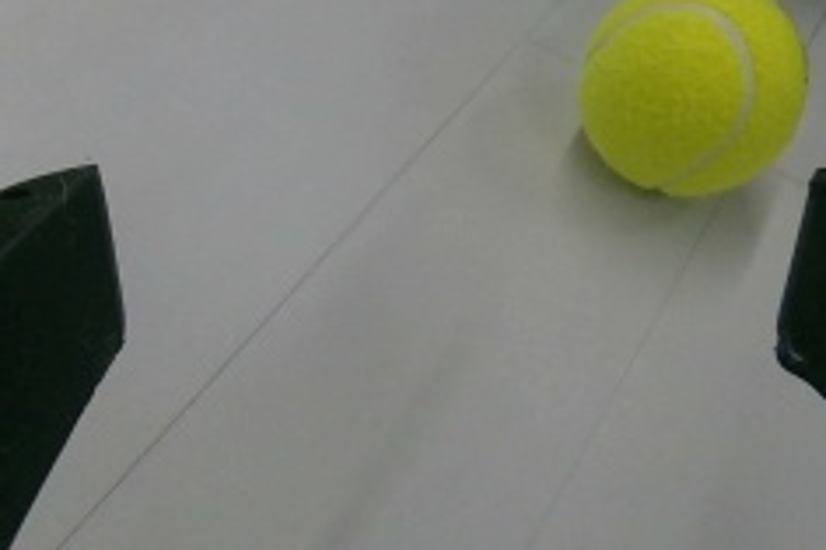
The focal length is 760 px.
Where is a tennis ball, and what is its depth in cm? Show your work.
Location: (694, 85)
Edge pixels: (582, 85), (806, 85)
Size in the image = 806 - 582 = 224 px
Real size ~ 6.2 cm
Distance from the camera = focal length * real size / size in the image = 760 * 6.2 / 224 = 21.0 cm
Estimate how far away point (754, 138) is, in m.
0.213
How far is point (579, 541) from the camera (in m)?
0.191
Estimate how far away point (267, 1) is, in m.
0.286
